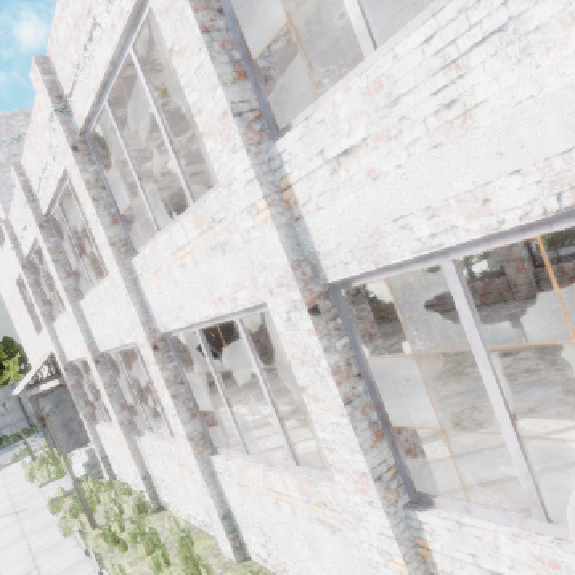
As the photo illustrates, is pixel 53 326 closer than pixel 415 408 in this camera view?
No

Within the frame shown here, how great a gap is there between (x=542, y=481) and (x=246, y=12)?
5.66 metres

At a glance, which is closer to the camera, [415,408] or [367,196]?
[367,196]

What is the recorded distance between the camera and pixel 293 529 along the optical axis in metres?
6.78

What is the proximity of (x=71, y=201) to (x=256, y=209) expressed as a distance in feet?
31.7

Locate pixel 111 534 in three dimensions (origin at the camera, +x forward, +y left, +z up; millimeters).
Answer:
(10910, 3959, -5536)

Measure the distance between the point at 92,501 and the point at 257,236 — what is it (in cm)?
1197

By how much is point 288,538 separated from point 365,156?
18.0 ft

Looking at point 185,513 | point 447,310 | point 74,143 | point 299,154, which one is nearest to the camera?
point 299,154

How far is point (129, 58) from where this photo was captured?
6.43 metres

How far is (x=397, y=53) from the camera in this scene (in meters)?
3.37

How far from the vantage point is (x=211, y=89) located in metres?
4.66

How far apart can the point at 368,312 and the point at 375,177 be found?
1574 millimetres

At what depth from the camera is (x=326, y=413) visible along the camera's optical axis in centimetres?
489

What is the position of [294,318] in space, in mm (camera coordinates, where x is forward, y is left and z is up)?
(4802, -48, -303)

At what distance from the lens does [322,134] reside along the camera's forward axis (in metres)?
4.08

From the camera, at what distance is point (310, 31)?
8963 mm

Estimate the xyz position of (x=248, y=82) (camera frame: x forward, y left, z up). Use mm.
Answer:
(4699, 375, 1822)

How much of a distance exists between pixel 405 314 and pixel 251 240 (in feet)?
45.5

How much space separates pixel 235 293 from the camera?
5.92 metres

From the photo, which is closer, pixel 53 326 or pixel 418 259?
pixel 418 259

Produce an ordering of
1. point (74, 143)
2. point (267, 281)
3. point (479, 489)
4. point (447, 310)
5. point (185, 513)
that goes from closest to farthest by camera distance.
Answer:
point (267, 281) < point (479, 489) < point (74, 143) < point (185, 513) < point (447, 310)

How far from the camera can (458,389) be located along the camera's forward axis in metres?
9.47
